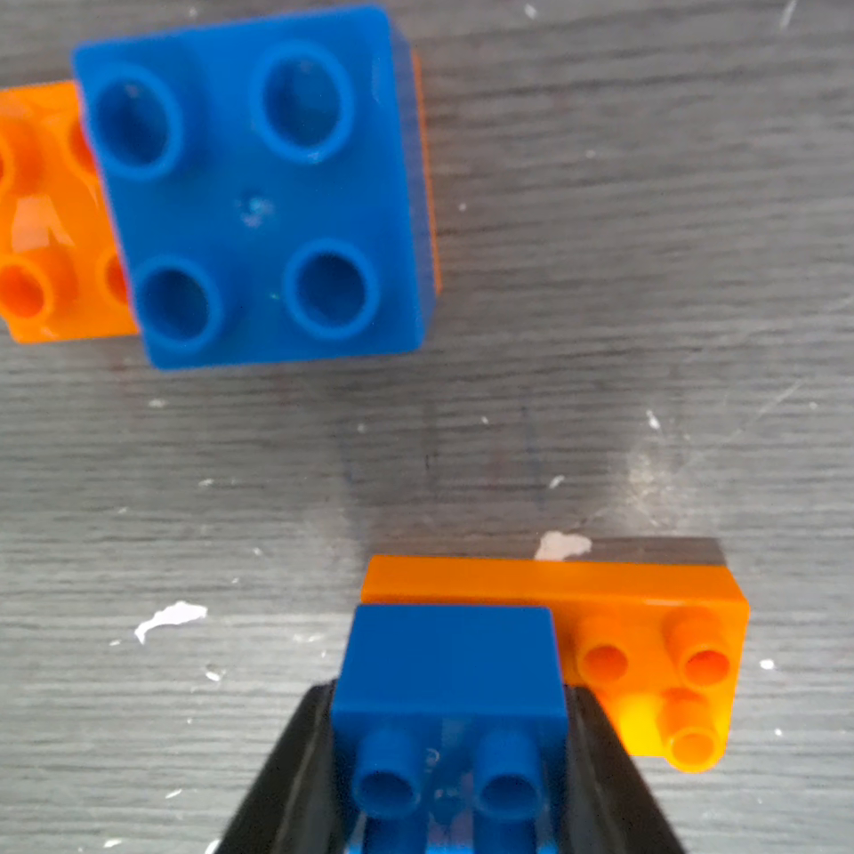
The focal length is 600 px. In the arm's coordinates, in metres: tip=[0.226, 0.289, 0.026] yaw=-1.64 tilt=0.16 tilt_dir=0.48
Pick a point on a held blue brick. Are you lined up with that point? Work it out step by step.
Held blue brick: pixel (452, 658)
Where the gripper would land: (476, 714)
Gap right in the image ≈ -0.003 m
Gap up in the image ≈ 0.014 m
Image right, in the arm's axes = (cos(yaw), sin(yaw)) = (cos(-1.64), sin(-1.64)) = (-0.069, -0.998)
Image up, in the arm's axes = (-sin(yaw), cos(yaw)) = (0.998, -0.069)
Move = gap right × image right + gap up × image up = -0.003 × (-0.069, -0.998) + 0.014 × (0.998, -0.069) = (0.014, 0.002) m
Target = tip + move = (0.226, 0.289) + (0.014, 0.002) = (0.240, 0.291) m
Length of the move = √(0.014² + 0.002²) = 0.014 m
Lined up (within 0.02 m)? 0.014 < 0.02, so yes
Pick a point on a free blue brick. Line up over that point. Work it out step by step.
Free blue brick: pixel (256, 186)
Where the gripper would land: (476, 714)
Gap right in the image ≈ -0.021 m
Gap up in the image ≈ 0.076 m
Image right, in the arm's axes = (cos(yaw), sin(yaw)) = (cos(-1.64), sin(-1.64)) = (-0.069, -0.998)
Image up, in the arm's axes = (-sin(yaw), cos(yaw)) = (0.998, -0.069)
Move = gap right × image right + gap up × image up = -0.021 × (-0.069, -0.998) + 0.076 × (0.998, -0.069) = (0.077, 0.016) m
Target = tip + move = (0.226, 0.289) + (0.077, 0.016) = (0.303, 0.305) m
Length of the move = √(0.077² + 0.016²) = 0.079 m
Lined up before moving (within 0.02 m)? 0.079 ≥ 0.02, so no
